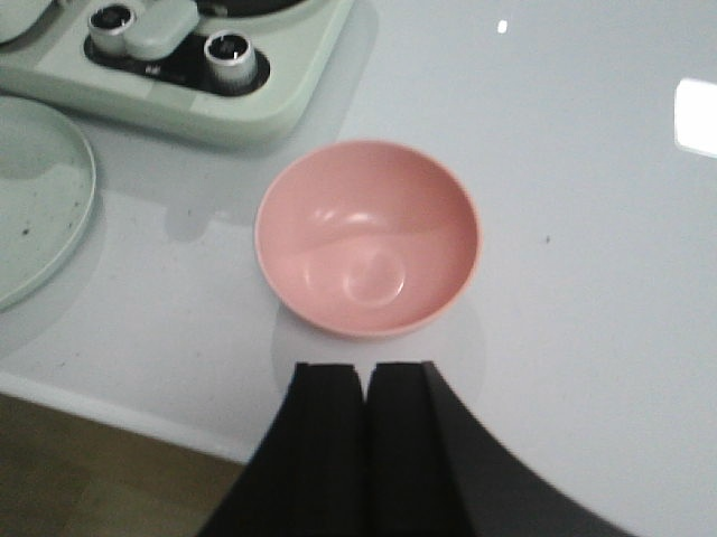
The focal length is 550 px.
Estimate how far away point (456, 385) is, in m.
0.343
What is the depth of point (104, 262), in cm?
37.7
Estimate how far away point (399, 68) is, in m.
0.480
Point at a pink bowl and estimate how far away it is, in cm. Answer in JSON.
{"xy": [366, 232], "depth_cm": 38.5}
